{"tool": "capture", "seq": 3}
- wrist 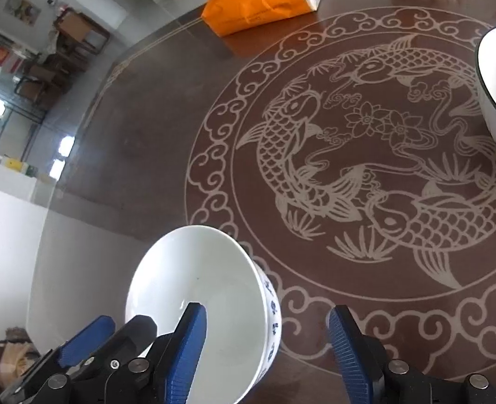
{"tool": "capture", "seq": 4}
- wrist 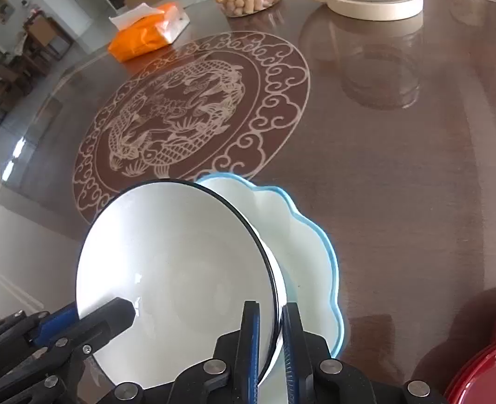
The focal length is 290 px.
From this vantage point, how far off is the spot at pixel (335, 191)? 0.22m or so.
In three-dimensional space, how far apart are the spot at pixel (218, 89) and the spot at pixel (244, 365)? They're about 0.31m apart.
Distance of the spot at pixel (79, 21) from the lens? About 3.23m.
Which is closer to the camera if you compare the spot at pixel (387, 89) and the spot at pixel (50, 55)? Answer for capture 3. Pretty sure it's the spot at pixel (387, 89).
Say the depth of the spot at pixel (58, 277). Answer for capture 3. The spot at pixel (58, 277) sits about 0.40m away.
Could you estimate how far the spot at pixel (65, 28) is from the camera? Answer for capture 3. It's about 2.84m away.
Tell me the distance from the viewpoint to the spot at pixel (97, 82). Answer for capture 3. Depth: 2.74m.
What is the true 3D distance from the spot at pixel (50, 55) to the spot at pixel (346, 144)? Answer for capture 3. Looks like 4.64m.
